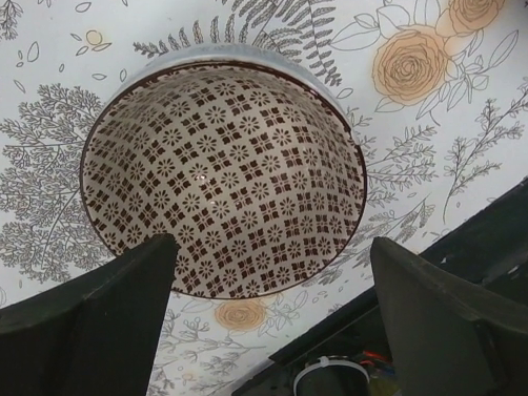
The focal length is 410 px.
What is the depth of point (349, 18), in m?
0.200
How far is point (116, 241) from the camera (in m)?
0.182
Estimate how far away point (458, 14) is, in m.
0.201
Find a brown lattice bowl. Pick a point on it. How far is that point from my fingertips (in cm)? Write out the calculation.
Where the fingertips would meet: at (271, 243), depth ≈ 14.9 cm
Brown lattice bowl: at (226, 150), depth ≈ 21.3 cm
Ahead = object depth - fingertip depth = 21.3 - 14.9 = 6.4 cm
Right of the fingertips ≈ -2.4 cm
Down from the fingertips ≈ -4.0 cm
Straight-line distance = sqrt(ahead^2 + right^2 + down^2) = sqrt(6.4^2 + (-2.4)^2 + (-4.0)^2) = 7.9 cm
